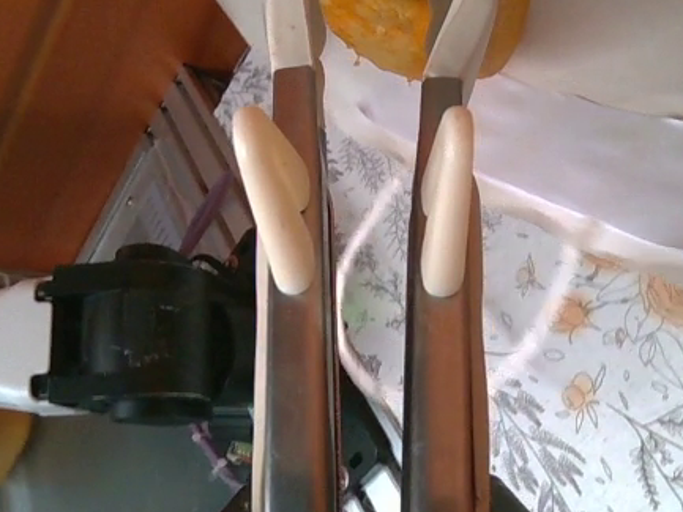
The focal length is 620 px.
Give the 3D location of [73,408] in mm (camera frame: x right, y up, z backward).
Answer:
(-129, -74, -292)

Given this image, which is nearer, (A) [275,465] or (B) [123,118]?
(A) [275,465]

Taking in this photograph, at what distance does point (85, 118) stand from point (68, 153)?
41mm

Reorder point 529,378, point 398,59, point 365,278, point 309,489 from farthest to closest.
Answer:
1. point 365,278
2. point 529,378
3. point 398,59
4. point 309,489

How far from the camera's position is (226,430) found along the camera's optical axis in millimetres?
429

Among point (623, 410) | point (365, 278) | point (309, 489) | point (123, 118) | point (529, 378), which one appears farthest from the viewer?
point (123, 118)

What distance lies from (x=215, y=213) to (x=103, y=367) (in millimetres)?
229

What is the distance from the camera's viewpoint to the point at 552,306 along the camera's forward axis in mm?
286

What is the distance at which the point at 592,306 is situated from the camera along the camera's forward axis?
272mm

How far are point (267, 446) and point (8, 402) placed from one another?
0.260 m

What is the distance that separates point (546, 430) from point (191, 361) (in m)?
0.171

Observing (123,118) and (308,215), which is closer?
(308,215)

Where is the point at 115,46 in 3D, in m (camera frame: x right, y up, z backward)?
(-0.192, 0.178, -0.539)

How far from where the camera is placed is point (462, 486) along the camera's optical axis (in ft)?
0.235

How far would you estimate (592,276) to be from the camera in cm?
27.5

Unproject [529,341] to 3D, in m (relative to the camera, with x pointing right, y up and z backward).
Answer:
(0.090, -0.041, -0.291)

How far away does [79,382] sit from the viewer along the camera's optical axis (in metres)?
0.281

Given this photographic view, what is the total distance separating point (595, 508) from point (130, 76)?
0.507 m

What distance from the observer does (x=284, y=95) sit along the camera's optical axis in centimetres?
9.7

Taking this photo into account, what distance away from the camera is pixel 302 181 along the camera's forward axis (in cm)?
8.5

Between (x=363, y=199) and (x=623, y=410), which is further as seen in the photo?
(x=363, y=199)

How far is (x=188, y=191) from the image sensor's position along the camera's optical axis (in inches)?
21.05

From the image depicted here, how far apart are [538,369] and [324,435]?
23.3 cm
